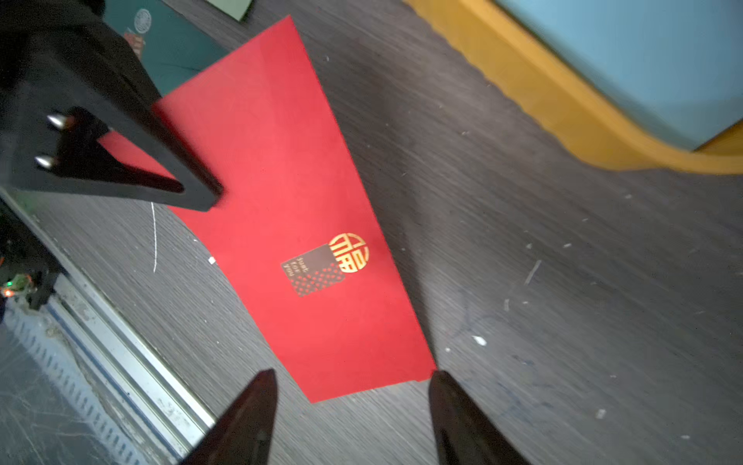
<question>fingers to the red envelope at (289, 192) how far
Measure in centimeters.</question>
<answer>9.7 cm</answer>
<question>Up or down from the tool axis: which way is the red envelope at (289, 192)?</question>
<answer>up</answer>
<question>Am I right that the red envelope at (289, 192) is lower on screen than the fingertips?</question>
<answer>no</answer>
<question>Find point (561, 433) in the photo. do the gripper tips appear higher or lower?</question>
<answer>higher</answer>
